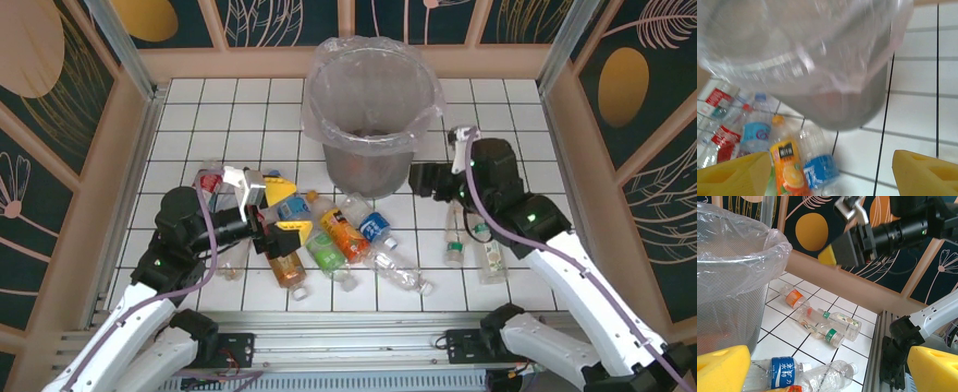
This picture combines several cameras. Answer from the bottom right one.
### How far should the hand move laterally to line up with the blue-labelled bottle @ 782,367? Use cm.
left: 9.3

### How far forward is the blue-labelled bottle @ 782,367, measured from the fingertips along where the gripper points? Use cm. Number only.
16.0

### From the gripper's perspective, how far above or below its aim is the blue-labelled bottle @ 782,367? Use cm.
down: 20.9

